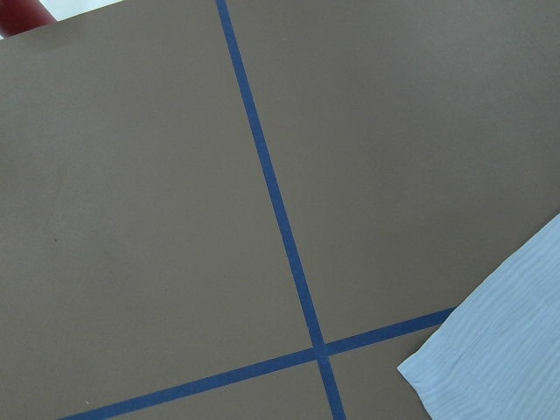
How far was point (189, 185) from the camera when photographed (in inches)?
15.03

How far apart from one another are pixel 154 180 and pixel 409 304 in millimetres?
255

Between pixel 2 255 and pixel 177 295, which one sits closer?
pixel 177 295

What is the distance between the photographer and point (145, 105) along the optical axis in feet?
1.329

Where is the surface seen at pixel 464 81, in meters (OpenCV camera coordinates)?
(0.172, -0.122, 0.381)

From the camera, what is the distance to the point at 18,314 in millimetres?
368

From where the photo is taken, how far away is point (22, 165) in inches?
15.83

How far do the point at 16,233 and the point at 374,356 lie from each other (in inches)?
13.66

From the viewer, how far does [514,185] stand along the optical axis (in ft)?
1.164

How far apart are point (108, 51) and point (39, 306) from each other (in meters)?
0.262

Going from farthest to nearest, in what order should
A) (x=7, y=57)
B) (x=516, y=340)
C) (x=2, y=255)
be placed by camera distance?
1. (x=7, y=57)
2. (x=2, y=255)
3. (x=516, y=340)

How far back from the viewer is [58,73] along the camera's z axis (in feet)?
1.386

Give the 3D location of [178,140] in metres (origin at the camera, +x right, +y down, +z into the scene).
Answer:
(-0.098, -0.069, 0.393)

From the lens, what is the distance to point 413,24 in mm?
399

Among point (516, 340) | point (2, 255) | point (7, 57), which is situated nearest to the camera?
point (516, 340)

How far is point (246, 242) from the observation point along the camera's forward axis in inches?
14.35

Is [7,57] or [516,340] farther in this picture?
[7,57]

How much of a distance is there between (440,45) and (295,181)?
194mm

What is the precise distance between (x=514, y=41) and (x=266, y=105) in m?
0.244

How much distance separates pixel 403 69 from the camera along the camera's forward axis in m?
0.389

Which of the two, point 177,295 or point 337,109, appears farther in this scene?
point 337,109

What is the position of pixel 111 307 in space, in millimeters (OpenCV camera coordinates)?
(-150, 85, 362)

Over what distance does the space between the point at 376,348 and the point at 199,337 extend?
0.150 meters
